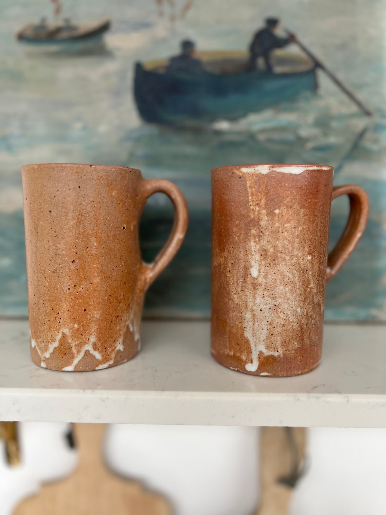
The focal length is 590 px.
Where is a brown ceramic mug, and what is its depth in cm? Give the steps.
Position in the image: (275, 263)
Edge pixels: (259, 374), (290, 166)
Span in the image = √((290 - 259)² + (374 - 166)²) = 210 px
True span ≈ 13.0 cm
Distance from the camera = focal length × true span / span in the image = 590 × 13.0 / 210 = 36.5 cm
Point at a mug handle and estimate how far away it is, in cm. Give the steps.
Position in the image: (176, 230)
Edge pixels: (145, 290), (170, 183)
Span in the image = √((170 - 145)² + (290 - 183)²) = 110 px
True span ≈ 7.3 cm
Distance from the camera = focal length × true span / span in the image = 590 × 7.3 / 110 = 39.2 cm
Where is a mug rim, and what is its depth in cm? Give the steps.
Position in the image: (275, 168)
Edge pixels: (212, 169), (333, 168)
Span in the image = √((333 - 212)² + (169 - 168)²) = 121 px
True span ≈ 7.2 cm
Distance from the camera = focal length × true span / span in the image = 590 × 7.2 / 121 = 35.1 cm
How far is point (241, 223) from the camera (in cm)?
36.1
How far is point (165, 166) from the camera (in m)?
0.46
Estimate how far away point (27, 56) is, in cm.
46.4
